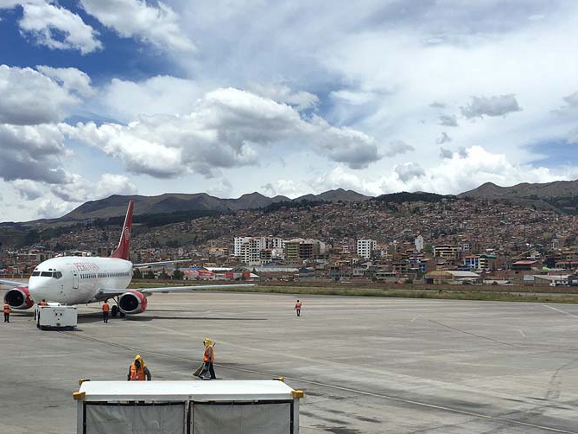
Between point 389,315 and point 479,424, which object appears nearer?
point 479,424

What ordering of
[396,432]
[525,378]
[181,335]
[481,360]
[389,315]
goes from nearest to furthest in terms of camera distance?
[396,432], [525,378], [481,360], [181,335], [389,315]

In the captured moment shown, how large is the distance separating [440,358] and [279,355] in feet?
21.4

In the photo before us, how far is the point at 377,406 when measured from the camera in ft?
59.7

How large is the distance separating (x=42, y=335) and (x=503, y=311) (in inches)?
1745

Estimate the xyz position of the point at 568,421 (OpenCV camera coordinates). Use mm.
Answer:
(6493, 4773, 17061)

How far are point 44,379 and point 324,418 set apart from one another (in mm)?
9218

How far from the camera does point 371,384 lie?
72.2 feet

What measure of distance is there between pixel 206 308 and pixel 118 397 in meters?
56.4

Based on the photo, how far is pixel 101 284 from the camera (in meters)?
47.9

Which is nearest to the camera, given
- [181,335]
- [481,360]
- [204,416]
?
[204,416]

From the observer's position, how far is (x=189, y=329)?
131 feet

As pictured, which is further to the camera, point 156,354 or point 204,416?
point 156,354

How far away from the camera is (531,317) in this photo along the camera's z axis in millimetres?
57205

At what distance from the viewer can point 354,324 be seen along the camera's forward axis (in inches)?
1832

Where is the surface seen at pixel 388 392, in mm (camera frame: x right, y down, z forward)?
(2807, 5021, 20450)

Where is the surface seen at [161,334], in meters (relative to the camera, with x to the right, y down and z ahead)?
(-6.75, 6.19, 36.90)

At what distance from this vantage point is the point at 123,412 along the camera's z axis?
8.54 m

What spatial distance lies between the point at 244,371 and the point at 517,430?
408 inches

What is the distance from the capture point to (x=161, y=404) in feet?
28.2

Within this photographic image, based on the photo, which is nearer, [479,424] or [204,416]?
[204,416]

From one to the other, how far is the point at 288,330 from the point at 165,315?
13.6 metres

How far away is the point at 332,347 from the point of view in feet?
106
